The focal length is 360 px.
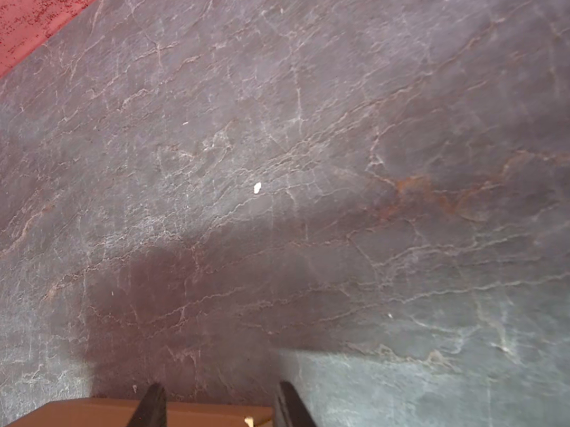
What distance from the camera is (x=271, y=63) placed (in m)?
0.268

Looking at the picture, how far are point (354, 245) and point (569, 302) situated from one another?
90 mm

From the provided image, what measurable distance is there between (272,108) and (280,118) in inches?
0.44

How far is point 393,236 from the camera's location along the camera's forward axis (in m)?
0.210

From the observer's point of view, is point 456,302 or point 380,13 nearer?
point 456,302

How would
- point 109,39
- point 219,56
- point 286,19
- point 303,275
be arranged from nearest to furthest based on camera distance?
1. point 303,275
2. point 286,19
3. point 219,56
4. point 109,39

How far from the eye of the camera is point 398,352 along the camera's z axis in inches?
7.89

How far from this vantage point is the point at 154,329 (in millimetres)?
276

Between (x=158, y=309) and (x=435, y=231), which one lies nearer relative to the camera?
(x=435, y=231)

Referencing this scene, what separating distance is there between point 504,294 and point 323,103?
0.454 feet

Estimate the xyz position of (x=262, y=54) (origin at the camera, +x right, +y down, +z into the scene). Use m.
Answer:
(-0.019, -0.116, 0.274)

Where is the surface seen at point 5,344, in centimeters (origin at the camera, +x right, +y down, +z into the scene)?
(-34.2, 15.2, 38.1)

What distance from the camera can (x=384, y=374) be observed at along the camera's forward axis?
0.660 feet

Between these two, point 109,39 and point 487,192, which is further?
point 109,39

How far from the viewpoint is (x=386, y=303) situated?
207mm

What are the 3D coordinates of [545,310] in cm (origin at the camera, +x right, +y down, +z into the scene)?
(10.8, 3.9, 17.9)

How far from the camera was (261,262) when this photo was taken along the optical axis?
0.799 ft

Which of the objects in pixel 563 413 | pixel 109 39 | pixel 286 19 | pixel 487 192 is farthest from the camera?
pixel 109 39

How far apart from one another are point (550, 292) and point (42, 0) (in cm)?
61.1

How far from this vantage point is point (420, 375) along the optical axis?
7.65 inches

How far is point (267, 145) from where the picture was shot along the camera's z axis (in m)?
0.258

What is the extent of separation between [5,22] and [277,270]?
0.573 m

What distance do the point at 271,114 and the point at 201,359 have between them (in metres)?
0.173
